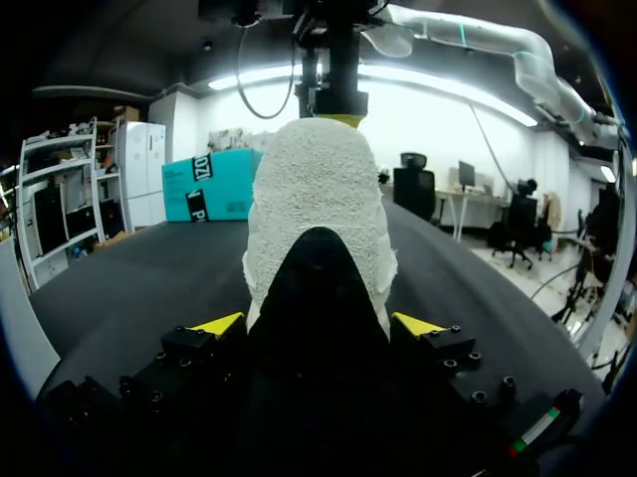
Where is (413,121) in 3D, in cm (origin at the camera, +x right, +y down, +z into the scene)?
(147.1, -190.9, 263.6)

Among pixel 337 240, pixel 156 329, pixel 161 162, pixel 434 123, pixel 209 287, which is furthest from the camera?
pixel 434 123

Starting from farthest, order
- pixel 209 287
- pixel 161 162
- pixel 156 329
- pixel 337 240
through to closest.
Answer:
pixel 161 162, pixel 209 287, pixel 156 329, pixel 337 240

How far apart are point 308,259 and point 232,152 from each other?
408 millimetres

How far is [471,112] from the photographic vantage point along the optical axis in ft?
7.90

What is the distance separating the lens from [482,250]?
2.30 m

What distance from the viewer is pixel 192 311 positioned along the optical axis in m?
0.14

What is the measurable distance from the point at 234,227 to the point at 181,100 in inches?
146.00

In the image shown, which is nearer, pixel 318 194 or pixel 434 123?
pixel 318 194

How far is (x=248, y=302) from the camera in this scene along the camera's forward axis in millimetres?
158

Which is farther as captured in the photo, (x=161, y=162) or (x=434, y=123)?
(x=434, y=123)

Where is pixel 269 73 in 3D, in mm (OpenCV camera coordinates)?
(-729, -2501, 2252)

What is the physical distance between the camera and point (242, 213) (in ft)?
1.42

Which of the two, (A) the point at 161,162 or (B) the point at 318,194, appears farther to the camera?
(A) the point at 161,162

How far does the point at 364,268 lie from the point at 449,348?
4.8 centimetres

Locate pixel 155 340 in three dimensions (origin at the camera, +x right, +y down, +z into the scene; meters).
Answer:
(-0.113, 0.067, 0.101)

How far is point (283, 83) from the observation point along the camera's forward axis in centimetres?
266.6

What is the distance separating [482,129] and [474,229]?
6.050ft

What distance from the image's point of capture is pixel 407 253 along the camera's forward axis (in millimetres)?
257

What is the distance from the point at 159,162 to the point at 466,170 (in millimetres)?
4648

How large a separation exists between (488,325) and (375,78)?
365.9 cm

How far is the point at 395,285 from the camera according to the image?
0.18 m

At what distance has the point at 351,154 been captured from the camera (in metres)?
0.09
